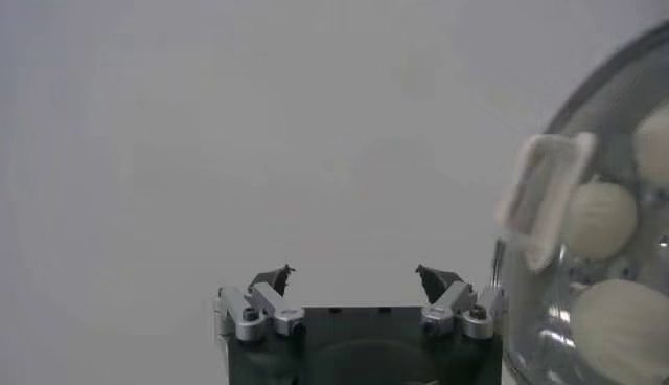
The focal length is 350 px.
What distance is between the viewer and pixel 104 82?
0.629m

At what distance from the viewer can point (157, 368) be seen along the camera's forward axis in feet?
1.943

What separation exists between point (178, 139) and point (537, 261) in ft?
1.933

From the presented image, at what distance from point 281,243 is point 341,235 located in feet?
0.344

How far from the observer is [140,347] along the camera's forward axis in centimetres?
59.6

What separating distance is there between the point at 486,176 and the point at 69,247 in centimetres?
74.9

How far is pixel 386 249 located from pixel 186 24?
0.542 metres

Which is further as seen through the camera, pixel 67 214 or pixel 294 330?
pixel 67 214

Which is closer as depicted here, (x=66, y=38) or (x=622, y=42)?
(x=622, y=42)

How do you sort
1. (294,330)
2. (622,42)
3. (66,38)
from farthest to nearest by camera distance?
(66,38) → (622,42) → (294,330)

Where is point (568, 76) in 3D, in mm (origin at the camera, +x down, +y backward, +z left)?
(-197, -573, -390)

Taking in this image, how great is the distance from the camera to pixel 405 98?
0.597 metres

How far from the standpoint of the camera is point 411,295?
1.936 ft

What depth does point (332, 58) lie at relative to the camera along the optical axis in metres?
0.606

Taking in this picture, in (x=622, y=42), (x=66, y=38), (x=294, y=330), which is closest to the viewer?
(x=294, y=330)

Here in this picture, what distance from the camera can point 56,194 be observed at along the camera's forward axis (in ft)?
2.037

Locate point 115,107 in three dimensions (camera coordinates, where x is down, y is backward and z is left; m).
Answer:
(-0.159, -0.628, 0.407)

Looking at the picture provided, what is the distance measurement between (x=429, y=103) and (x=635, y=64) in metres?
0.328

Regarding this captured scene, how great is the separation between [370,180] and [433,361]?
0.477 metres

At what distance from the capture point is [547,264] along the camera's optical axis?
1.180ft

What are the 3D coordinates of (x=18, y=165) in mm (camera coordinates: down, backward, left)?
(-51, -625, 584)

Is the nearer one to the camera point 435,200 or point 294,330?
point 294,330

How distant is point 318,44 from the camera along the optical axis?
60.8 cm
